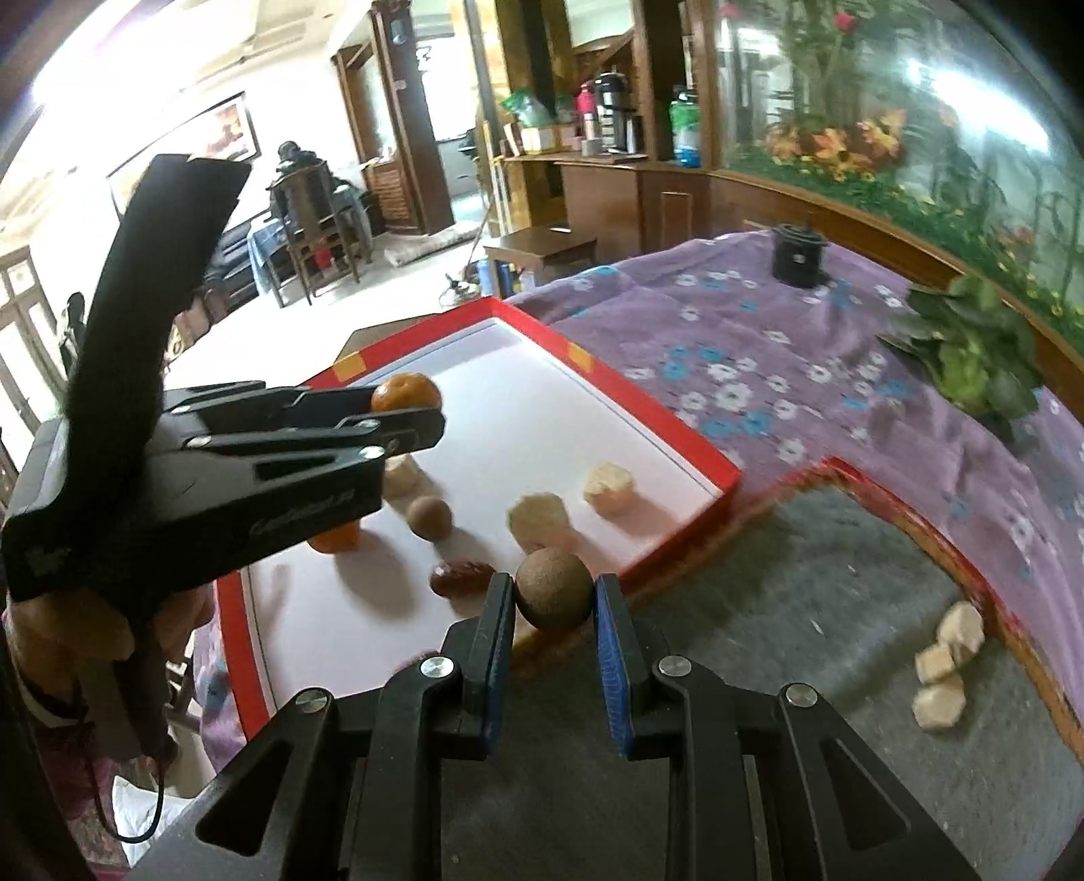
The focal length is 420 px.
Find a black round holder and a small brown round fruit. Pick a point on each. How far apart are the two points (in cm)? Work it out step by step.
Black round holder: pixel (799, 246), depth: about 33.6 cm
Small brown round fruit: pixel (555, 585), depth: about 11.2 cm
Difference across the image: about 39.0 cm
Depth difference = 33.6 - 11.2 = 22.4 cm
Distance = sqrt(difference across the image^2 + depth difference^2) = sqrt(39.0^2 + 22.4^2) = 45.0 cm
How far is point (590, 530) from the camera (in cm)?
20.3
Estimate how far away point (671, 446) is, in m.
0.226
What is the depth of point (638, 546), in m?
0.195
